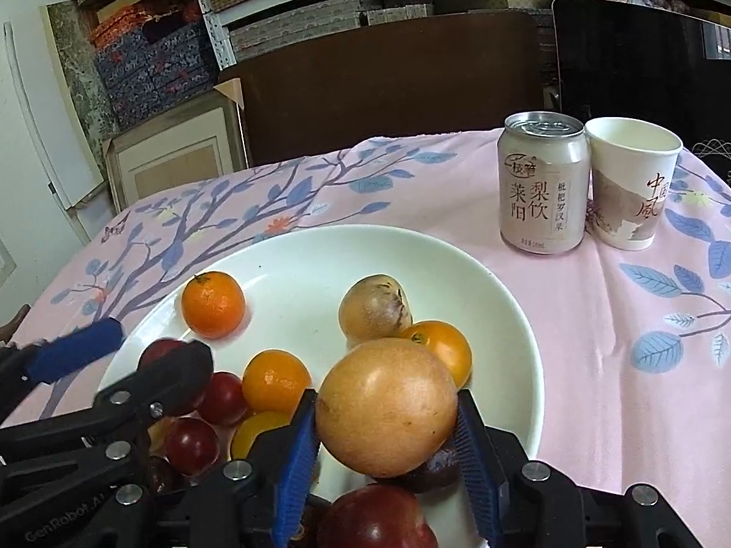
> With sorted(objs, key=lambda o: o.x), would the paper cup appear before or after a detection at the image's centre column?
after
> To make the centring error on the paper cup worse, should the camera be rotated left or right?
left
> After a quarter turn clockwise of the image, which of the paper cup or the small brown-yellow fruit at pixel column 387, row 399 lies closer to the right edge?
the paper cup
